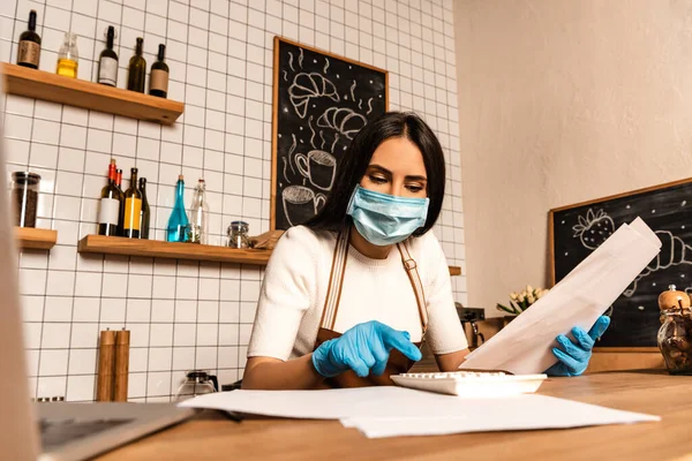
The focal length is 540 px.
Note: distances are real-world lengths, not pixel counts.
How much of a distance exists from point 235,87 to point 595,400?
85.4 inches

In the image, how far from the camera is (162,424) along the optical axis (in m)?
0.42

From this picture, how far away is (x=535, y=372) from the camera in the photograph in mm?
1147

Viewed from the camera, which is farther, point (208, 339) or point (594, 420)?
point (208, 339)

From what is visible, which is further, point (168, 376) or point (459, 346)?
point (168, 376)

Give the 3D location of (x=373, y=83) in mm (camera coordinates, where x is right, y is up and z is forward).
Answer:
(148, 801, 2922)

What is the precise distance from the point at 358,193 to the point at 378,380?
0.47 metres

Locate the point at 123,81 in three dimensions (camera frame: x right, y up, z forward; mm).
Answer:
(-906, 609, 2189)

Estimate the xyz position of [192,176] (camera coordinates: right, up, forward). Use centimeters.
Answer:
(-65, 23, 227)

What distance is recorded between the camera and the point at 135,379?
202 cm

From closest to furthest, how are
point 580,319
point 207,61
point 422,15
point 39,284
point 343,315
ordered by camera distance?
point 580,319 → point 343,315 → point 39,284 → point 207,61 → point 422,15

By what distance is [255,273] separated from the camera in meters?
2.37

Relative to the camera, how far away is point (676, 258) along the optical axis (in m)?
2.01

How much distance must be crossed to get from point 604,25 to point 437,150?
1.49 m

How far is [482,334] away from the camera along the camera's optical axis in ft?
8.80

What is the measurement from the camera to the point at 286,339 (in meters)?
1.17

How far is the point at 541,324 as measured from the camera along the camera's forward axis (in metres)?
1.01

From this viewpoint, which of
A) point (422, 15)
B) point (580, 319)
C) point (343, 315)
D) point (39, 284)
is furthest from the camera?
point (422, 15)

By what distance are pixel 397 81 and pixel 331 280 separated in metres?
1.99

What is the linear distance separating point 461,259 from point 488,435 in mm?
2693

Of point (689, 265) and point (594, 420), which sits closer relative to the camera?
point (594, 420)

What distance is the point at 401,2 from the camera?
3158mm

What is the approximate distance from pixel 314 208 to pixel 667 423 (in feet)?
7.16
